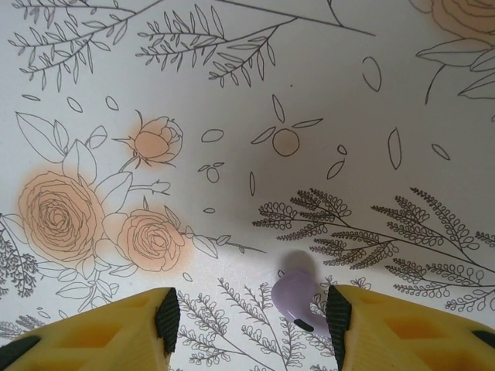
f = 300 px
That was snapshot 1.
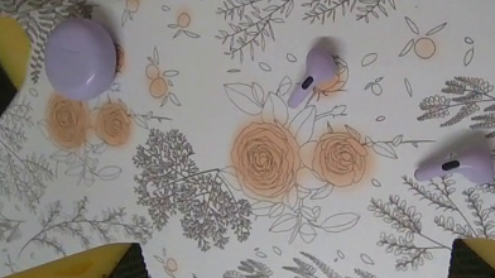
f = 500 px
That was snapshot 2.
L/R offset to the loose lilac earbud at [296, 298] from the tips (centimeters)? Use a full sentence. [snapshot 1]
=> Taken left-right from the claw, the loose lilac earbud at [296, 298] is located 1.5 cm to the right.
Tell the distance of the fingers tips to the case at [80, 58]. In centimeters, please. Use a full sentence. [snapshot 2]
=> The gap between the jaw tips and the case at [80, 58] is about 23.0 cm.
